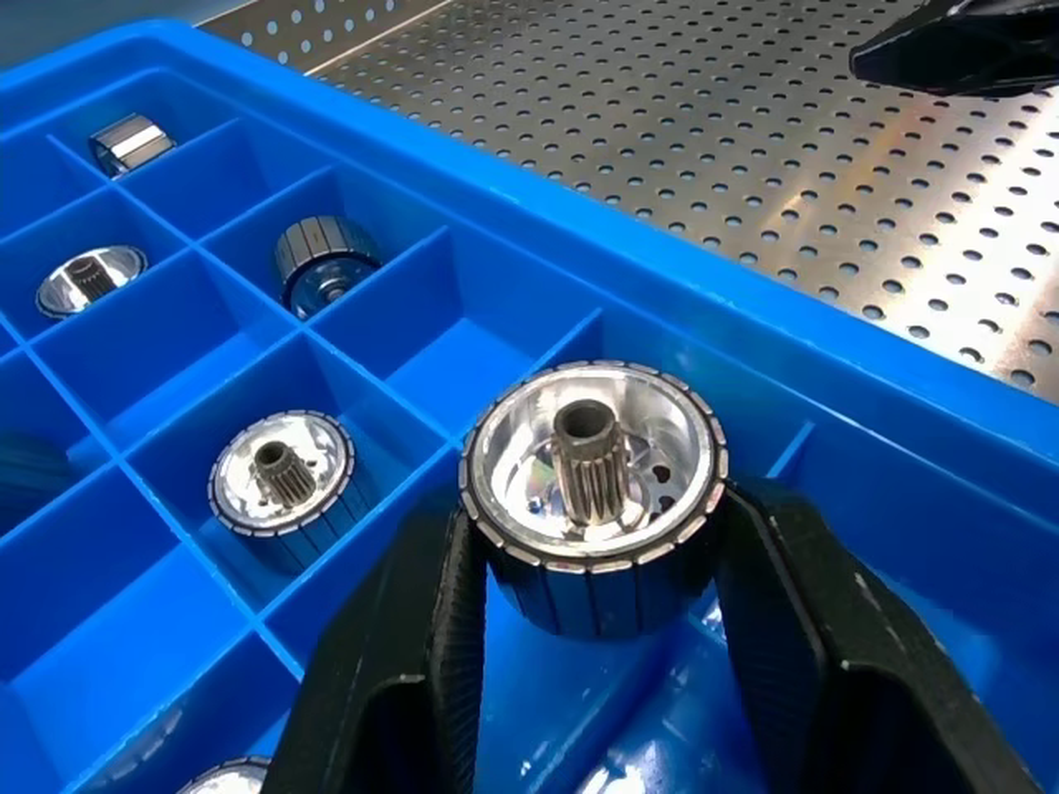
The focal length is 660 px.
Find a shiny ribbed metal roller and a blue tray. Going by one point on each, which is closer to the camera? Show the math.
Shiny ribbed metal roller: pixel (593, 470), depth ≈ 9.0 cm
Blue tray: pixel (156, 649), depth ≈ 16.0 cm
Comparison: 9.0 < 16.0
Answer: shiny ribbed metal roller
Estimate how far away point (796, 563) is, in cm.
7.3
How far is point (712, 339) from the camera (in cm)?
13.3
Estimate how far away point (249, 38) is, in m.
0.364
